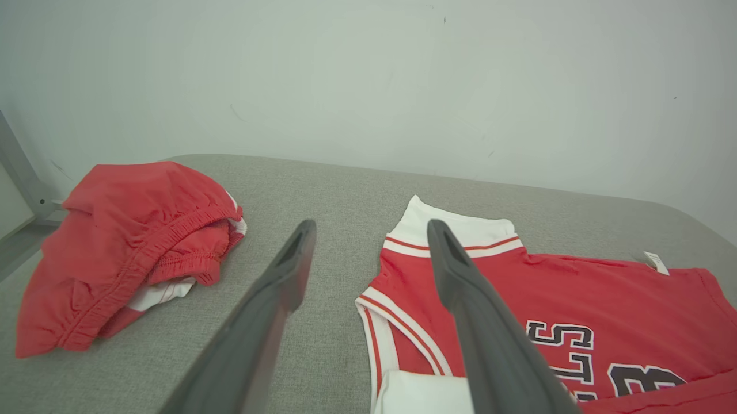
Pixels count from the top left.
| farther one between point (x=277, y=217) and point (x=594, y=136) | point (x=594, y=136) |
| point (x=255, y=271) distance from viewpoint | 26.1 centimetres |
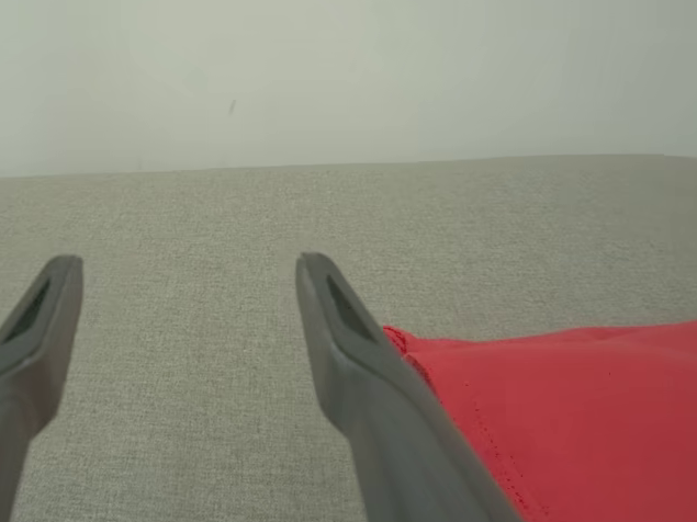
| farther one between point (x=111, y=57) and point (x=335, y=374) | point (x=111, y=57) |
| point (x=569, y=270) distance from viewpoint | 34.9 centimetres |
